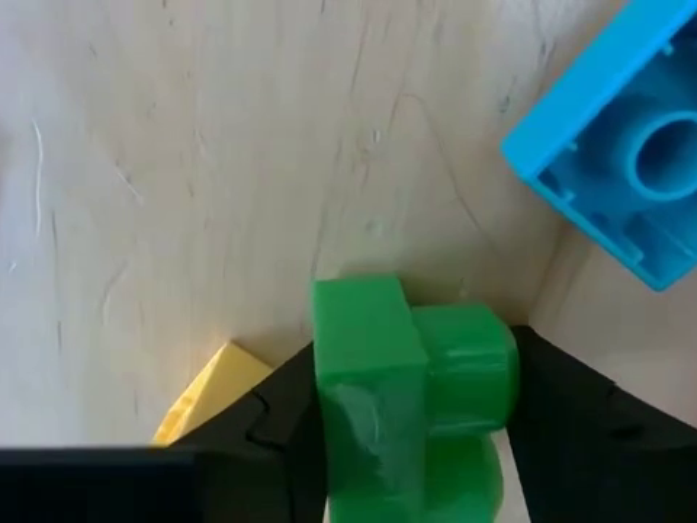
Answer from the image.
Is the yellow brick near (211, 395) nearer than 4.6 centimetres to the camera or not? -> no
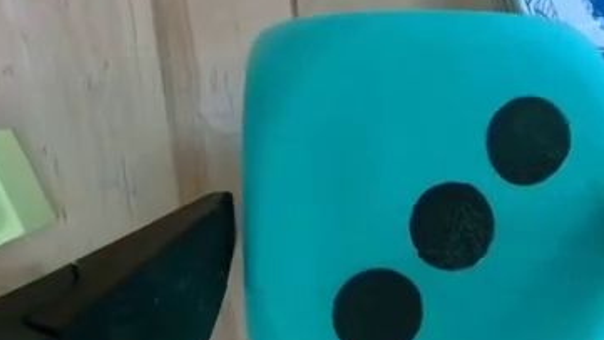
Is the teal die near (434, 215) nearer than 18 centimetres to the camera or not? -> yes
